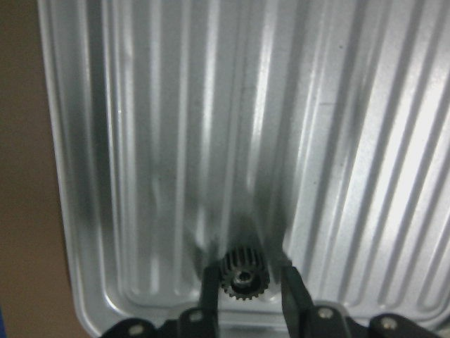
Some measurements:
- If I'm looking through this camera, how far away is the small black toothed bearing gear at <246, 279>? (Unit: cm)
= 14.8
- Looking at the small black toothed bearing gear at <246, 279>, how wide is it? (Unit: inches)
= 0.8
